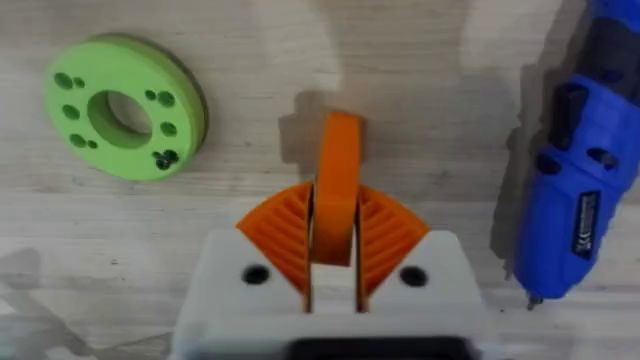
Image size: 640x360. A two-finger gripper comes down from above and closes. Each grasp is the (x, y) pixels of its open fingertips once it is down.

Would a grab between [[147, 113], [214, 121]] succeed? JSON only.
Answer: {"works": true}

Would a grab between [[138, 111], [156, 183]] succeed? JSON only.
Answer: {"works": true}

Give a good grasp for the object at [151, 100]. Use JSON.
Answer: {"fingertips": [[59, 31], [131, 105]]}

